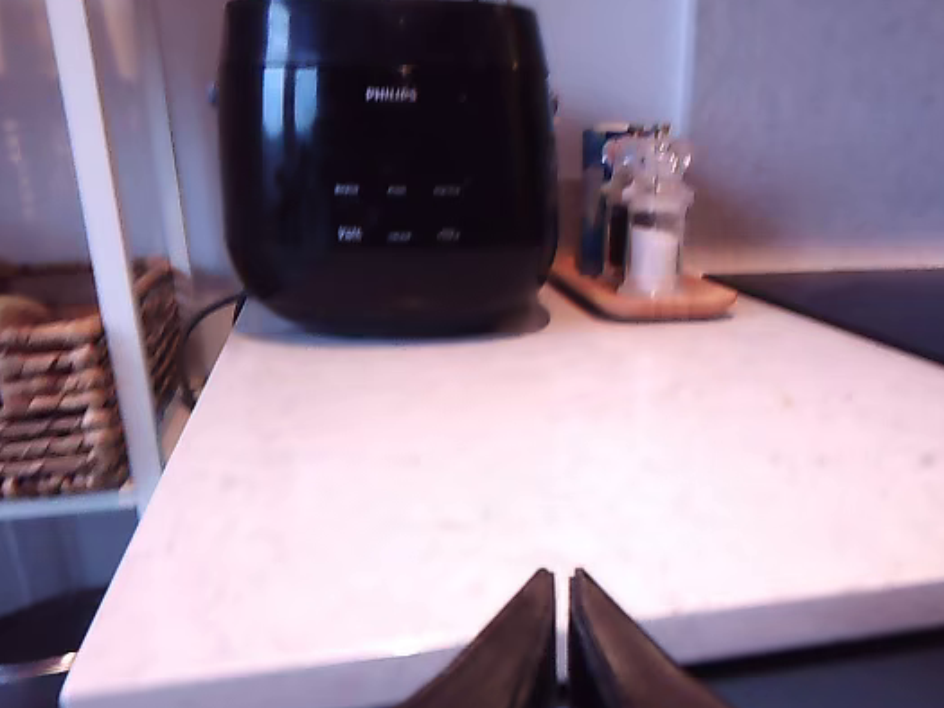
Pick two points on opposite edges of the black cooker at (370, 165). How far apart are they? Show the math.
Physical size ≈ 22.0 cm
Edges: (220, 165), (556, 165)
Size in pixels = 556 - 220 = 336 px
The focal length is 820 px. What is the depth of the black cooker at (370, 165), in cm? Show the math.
Depth = focal length * physical size / size in pixels = 820 * 22.0 / 336 = 53.7 cm
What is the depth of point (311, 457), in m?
0.365
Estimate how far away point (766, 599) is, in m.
0.256
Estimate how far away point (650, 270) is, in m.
0.663
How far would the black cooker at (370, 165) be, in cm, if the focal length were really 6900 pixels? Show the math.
Depth = focal length * physical size / size in pixels = 6900 * 22.0 / 336 = 451.8 cm
